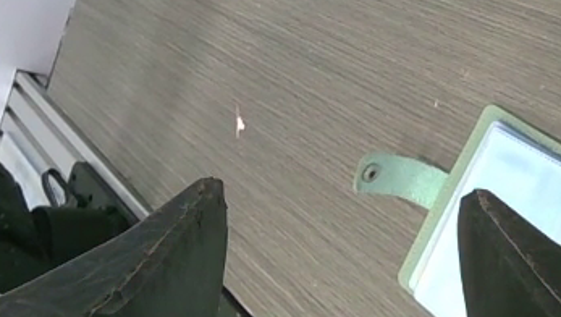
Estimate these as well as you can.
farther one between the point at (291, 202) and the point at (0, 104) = the point at (0, 104)
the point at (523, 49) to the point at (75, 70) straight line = 0.493 m
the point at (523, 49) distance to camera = 0.321 m
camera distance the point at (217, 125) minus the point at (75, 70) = -0.194 m
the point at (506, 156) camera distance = 0.310 m
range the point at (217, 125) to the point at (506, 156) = 0.246 m
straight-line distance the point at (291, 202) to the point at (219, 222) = 0.297 m
